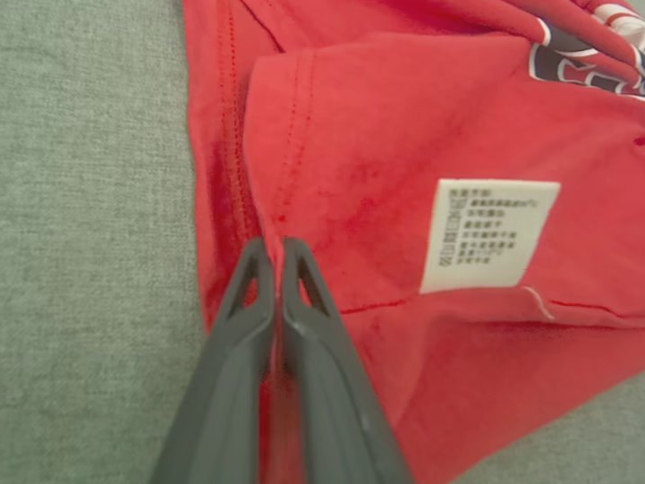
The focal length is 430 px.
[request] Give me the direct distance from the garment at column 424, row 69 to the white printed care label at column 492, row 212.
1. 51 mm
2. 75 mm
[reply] 2.
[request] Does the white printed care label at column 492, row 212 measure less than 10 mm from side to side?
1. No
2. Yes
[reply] 1.
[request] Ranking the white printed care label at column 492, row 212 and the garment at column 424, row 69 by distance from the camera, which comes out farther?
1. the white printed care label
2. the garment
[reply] 2.
